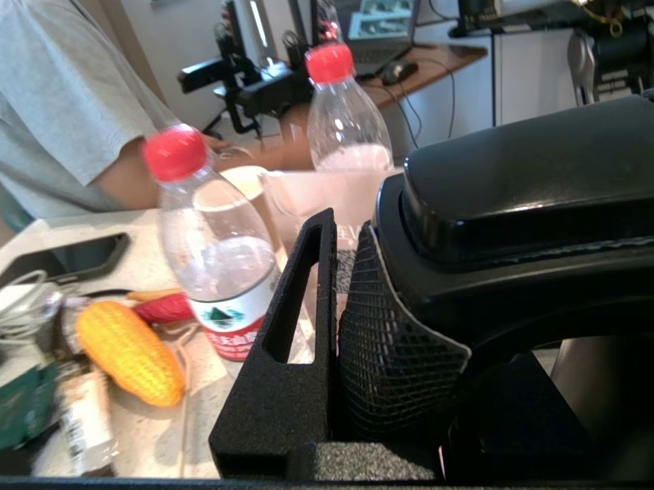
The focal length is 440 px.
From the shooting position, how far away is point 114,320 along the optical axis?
38.1cm

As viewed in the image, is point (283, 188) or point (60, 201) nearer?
point (283, 188)

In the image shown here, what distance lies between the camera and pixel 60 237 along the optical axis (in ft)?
2.11

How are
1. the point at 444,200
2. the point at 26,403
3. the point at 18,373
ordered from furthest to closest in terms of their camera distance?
1. the point at 18,373
2. the point at 26,403
3. the point at 444,200

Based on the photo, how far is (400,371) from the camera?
66 mm

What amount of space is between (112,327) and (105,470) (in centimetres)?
11.8

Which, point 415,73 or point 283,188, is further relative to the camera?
point 415,73

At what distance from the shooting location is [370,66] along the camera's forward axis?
1.15m

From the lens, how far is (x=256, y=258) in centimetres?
27.2

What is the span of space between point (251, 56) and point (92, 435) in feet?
3.66

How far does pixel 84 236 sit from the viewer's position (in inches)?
24.67

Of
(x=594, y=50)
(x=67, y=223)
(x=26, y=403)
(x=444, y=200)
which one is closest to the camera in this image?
(x=444, y=200)

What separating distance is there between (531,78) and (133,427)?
1.62m

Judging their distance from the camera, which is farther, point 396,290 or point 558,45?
point 558,45

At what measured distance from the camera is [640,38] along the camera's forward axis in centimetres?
107.8

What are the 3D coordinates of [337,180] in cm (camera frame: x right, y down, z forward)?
(0.7, -4.0, 27.5)

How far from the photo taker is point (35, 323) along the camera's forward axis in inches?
17.30

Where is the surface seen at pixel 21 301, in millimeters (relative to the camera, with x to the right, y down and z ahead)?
(-316, 58, 461)

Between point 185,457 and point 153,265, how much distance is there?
10.78 inches

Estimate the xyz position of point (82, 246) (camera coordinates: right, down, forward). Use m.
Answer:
(-0.326, 0.002, 0.595)

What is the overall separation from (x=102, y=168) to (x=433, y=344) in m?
0.65

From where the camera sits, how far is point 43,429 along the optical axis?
349 mm

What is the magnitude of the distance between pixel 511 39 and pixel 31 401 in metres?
1.61
